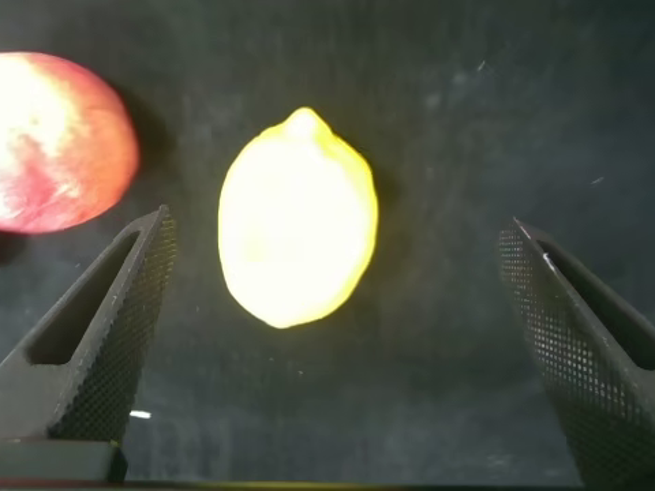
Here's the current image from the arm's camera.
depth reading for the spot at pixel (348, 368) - 23.4 centimeters
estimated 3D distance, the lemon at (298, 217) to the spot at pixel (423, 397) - 13.7 centimeters
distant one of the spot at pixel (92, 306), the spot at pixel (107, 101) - the spot at pixel (107, 101)
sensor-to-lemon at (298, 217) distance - 15.3 centimeters
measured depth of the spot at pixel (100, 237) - 21.8 centimeters
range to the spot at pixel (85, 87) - 16.1 centimeters
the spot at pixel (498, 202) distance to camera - 19.9 centimeters
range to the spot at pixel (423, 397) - 23.6 centimeters
